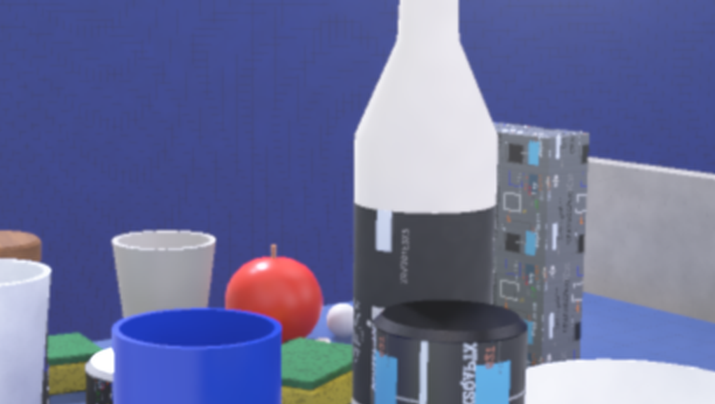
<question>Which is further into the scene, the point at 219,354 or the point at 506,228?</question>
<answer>point at 506,228</answer>
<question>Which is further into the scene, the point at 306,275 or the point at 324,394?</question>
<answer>point at 306,275</answer>
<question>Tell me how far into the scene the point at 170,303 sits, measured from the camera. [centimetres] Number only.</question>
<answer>100.9</answer>
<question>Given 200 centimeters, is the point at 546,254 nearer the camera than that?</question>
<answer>Yes.</answer>
